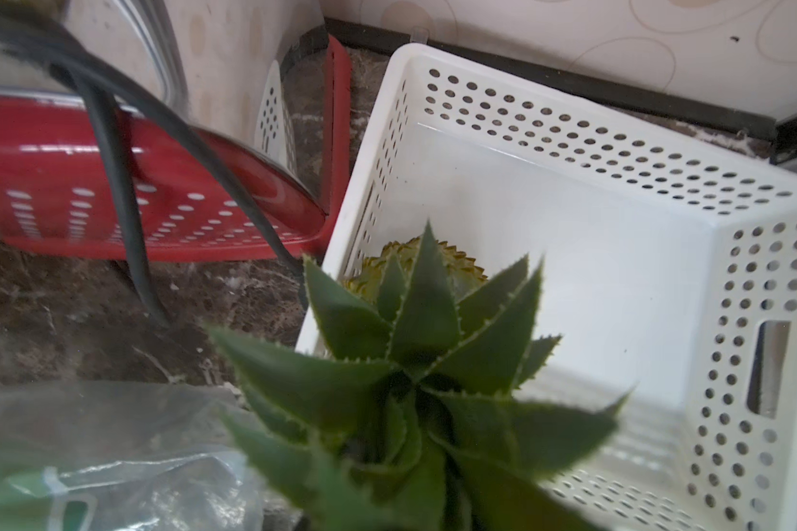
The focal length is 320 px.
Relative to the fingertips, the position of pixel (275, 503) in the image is lower.
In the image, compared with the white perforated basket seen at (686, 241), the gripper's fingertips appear lower.
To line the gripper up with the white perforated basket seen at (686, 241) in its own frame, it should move 9.9 in to the right and 1.3 in down.
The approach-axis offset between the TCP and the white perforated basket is 8.7 in.
